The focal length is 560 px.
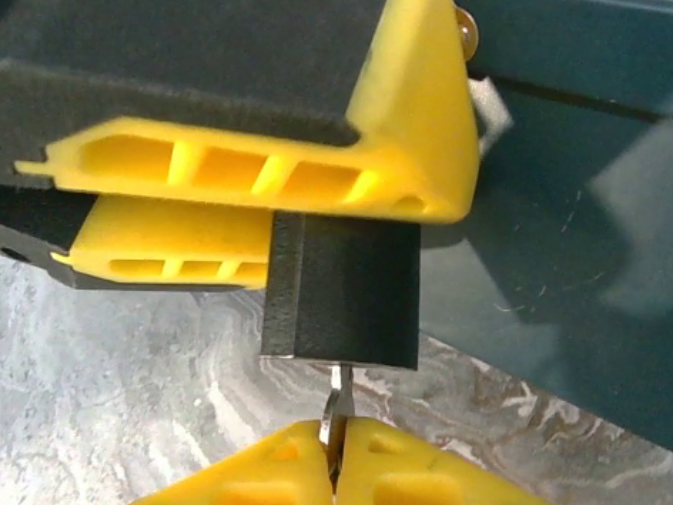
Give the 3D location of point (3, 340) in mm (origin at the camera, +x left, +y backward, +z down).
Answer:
(127, -210, 33)

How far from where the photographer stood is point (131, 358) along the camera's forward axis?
0.196m

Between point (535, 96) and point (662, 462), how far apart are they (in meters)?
0.114

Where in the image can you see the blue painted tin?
[612,214]

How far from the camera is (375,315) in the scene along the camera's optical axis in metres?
0.083

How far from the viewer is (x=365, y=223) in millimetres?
86

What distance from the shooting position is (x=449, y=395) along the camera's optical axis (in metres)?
0.169

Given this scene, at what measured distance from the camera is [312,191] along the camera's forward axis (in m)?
0.074

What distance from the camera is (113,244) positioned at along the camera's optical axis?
8.9 cm

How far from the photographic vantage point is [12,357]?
0.670ft

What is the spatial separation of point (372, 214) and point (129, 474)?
133 millimetres

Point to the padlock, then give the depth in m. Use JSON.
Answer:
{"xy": [348, 297], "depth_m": 0.083}

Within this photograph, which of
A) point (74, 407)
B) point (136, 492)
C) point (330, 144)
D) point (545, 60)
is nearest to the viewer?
point (330, 144)

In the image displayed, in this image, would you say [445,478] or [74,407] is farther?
[74,407]

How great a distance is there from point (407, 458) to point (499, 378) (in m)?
0.101

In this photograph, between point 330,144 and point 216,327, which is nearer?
point 330,144

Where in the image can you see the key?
(334,414)

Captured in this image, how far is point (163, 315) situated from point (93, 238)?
12.3cm

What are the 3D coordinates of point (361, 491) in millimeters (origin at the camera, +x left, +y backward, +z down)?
(-3, -70, 30)

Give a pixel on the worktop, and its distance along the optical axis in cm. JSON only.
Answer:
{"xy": [29, 428], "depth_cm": 18.4}

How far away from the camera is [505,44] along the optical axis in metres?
0.086
